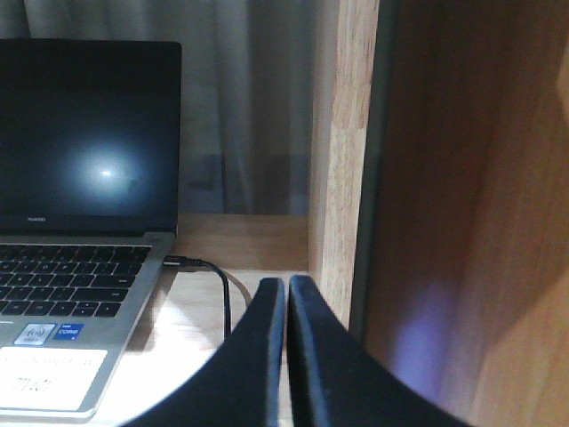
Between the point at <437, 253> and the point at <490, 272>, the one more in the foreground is the point at <490, 272>.
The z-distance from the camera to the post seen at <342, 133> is 23.2 centimetres.
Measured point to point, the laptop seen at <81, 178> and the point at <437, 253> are 40.1 centimetres apart.
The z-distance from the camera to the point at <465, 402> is 43.0 centimetres.
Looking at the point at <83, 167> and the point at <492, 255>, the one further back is the point at <83, 167>.
